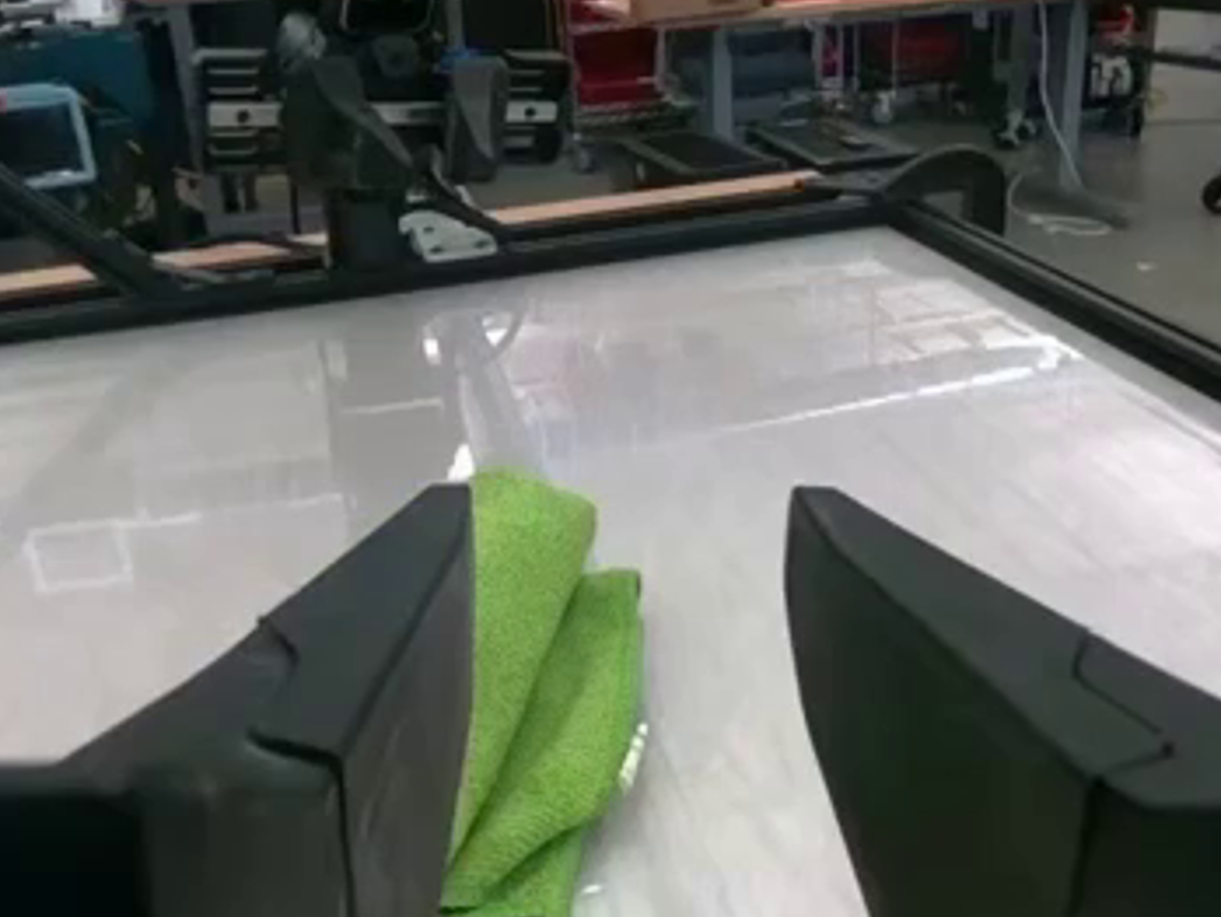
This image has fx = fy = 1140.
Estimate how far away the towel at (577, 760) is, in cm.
32.4
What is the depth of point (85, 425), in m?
0.58
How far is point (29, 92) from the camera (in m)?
2.29
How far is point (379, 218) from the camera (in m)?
0.74
